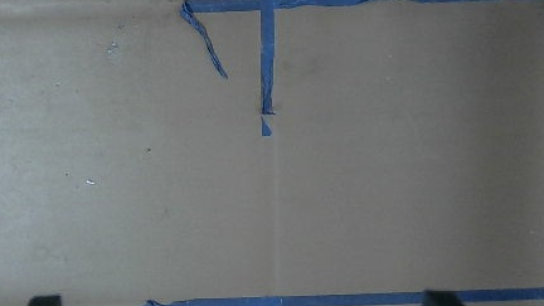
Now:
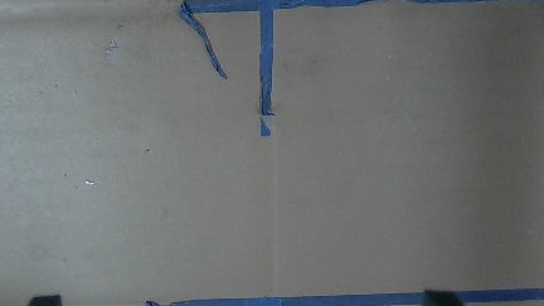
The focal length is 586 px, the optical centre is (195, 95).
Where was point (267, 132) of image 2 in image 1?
[268, 132]
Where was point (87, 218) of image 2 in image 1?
[88, 217]
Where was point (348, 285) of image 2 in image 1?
[349, 284]
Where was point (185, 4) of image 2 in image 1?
[186, 4]
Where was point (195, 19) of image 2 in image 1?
[196, 19]
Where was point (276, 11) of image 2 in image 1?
[276, 11]
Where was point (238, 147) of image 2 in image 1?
[239, 147]
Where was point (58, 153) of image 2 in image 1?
[59, 152]
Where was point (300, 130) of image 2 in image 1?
[301, 129]
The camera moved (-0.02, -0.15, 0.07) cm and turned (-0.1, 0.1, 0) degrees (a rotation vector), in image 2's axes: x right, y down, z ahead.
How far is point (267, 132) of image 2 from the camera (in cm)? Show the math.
Same point in image 1: (268, 132)
Lens distortion: small
Corrected for the turn = (268, 132) rotated by (0.1, -0.1, 0) degrees = (267, 131)
Shift in y = 131 − 132 = -1 px, too small to triangulate
Depth by eye ≈ 45.7 cm
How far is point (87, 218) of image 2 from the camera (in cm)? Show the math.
Same point in image 1: (88, 217)
Lens distortion: small
Corrected for the turn = (88, 217) rotated by (0.1, -0.1, 0) degrees = (87, 216)
Shift in y = 216 − 218 = -2 px, too small to triangulate
Depth by eye ≈ 46.9 cm
